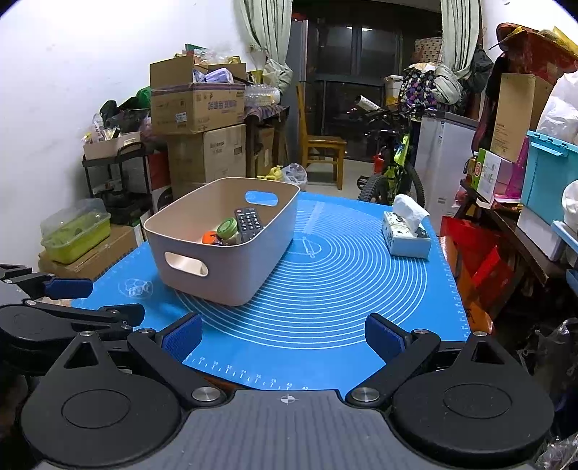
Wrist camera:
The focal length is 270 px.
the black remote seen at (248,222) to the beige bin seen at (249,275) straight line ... 19.5cm
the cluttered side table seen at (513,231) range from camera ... 70.5cm
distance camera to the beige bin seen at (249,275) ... 38.9cm
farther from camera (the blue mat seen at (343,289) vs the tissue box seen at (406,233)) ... The tissue box
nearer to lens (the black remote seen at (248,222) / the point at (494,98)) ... The black remote seen at (248,222)
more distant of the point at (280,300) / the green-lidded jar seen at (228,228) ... The green-lidded jar seen at (228,228)
